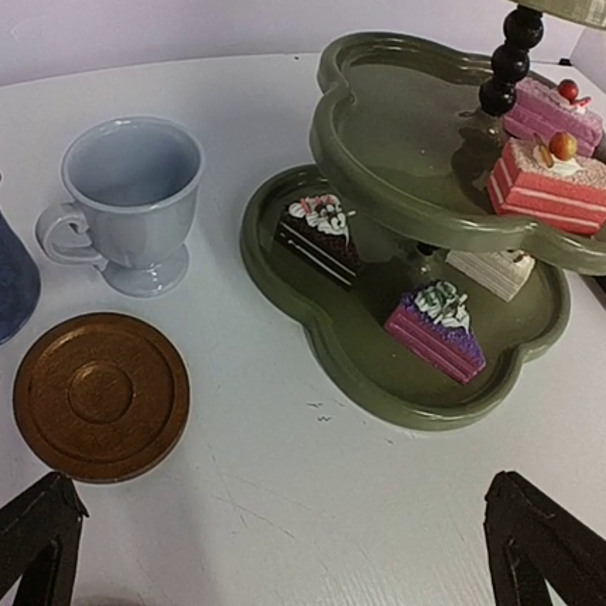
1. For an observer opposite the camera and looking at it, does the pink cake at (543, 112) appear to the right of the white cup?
no
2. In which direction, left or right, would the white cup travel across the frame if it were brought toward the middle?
right
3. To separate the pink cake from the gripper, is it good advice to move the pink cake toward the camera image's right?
yes
